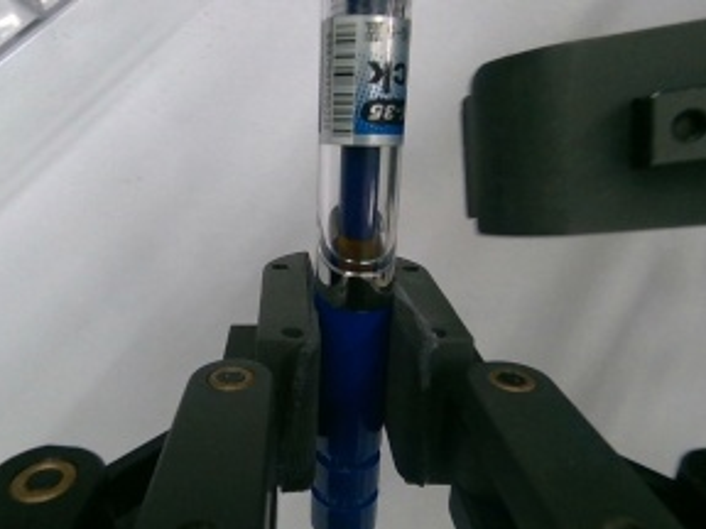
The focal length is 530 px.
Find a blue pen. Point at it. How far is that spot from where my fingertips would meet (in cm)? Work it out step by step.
Where the fingertips would meet: pixel (351, 303), depth ≈ 11.2 cm
Blue pen: pixel (373, 64), depth ≈ 8.6 cm
Forward = object depth − fingertip depth = 8.6 − 11.2 = -2.6 cm
Right of the fingertips ≈ 0.1 cm
Down from the fingertips ≈ -3.9 cm
Total distance = √(forward² + right² + down²) = √((-2.6)² + 0.1² + (-3.9)²) = 4.7 cm
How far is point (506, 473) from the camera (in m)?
0.062
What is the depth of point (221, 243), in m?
0.177
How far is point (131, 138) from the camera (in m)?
0.183
